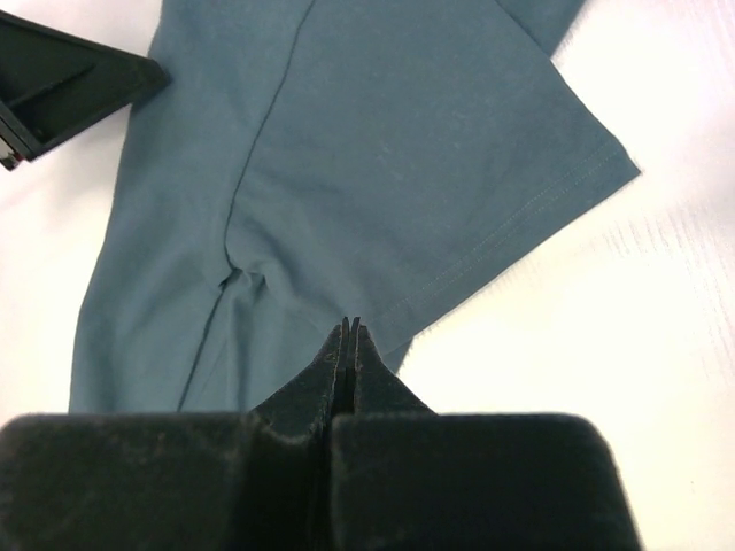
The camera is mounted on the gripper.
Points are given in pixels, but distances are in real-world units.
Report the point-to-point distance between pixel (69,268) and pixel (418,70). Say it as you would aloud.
Thirty-one centimetres
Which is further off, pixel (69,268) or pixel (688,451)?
Pixel (69,268)
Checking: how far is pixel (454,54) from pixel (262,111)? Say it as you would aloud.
Twelve centimetres
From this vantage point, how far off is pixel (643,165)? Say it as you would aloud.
Twenty-two centimetres
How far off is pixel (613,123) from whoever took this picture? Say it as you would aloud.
Twenty-two centimetres
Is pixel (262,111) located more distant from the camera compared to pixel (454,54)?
Yes
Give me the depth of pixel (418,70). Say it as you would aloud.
Twenty-four centimetres
